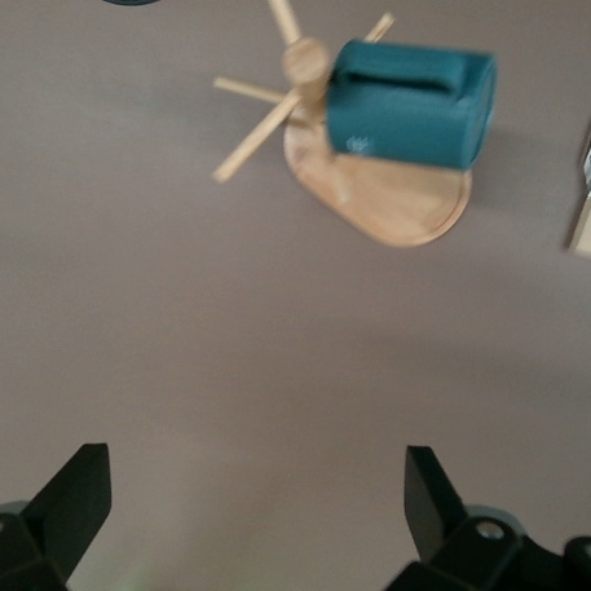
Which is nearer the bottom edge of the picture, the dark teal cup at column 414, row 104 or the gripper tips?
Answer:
The gripper tips.
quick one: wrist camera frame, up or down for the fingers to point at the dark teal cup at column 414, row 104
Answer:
Up.
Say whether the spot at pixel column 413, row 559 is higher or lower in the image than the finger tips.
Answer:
Lower.
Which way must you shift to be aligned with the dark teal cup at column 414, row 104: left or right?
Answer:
Right.
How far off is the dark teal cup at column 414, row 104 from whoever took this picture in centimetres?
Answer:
31.8 cm.
